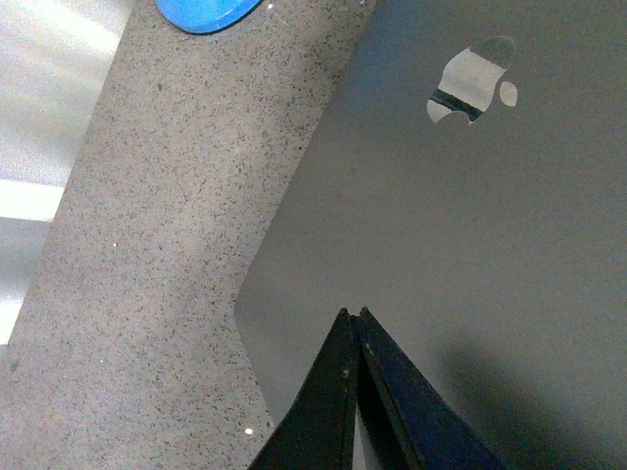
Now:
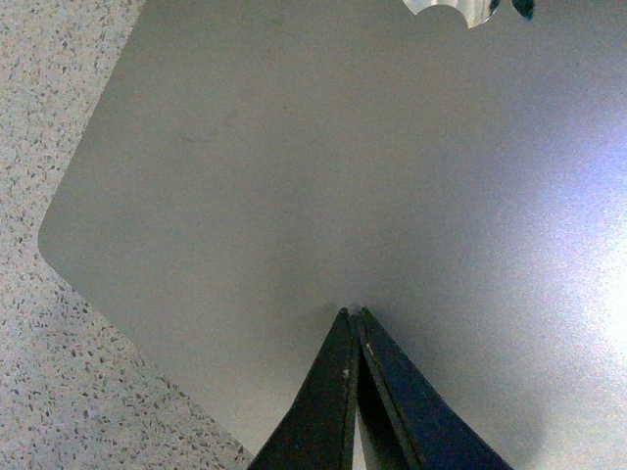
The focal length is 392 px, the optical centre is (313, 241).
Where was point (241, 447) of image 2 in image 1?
hidden
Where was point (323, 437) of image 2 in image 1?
on the gripper
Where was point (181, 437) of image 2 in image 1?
hidden
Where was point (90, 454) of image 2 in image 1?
hidden
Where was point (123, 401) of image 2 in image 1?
hidden
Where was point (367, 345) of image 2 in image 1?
on the gripper
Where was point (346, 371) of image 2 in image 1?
on the gripper
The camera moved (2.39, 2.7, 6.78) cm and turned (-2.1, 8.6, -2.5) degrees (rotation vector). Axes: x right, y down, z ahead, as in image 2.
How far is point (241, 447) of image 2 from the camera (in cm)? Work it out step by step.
Same point in image 1: hidden, so can't triangulate
Depth ≈ 13.0 cm
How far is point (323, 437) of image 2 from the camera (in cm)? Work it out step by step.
Same point in image 1: it moves with the camera, so can't triangulate
Depth ≈ 6.0 cm
